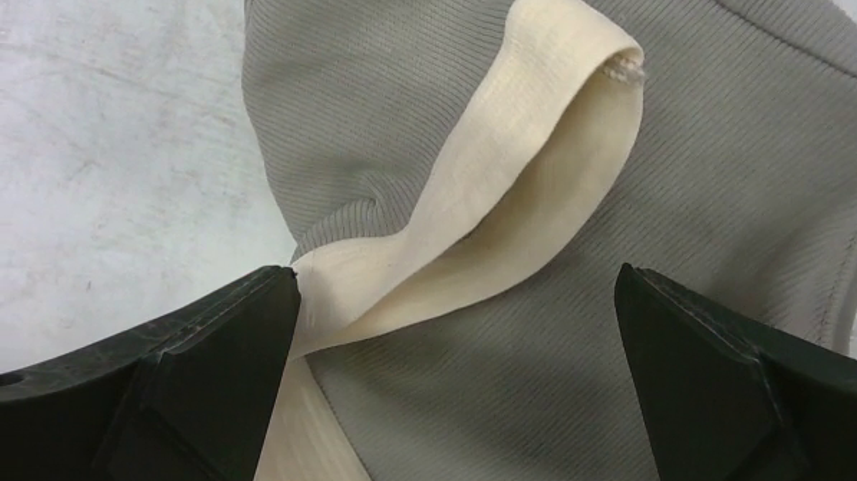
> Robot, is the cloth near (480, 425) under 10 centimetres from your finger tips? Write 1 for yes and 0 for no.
1
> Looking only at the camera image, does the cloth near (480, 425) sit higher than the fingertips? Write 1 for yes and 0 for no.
0
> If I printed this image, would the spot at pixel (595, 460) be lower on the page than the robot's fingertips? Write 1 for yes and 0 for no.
1
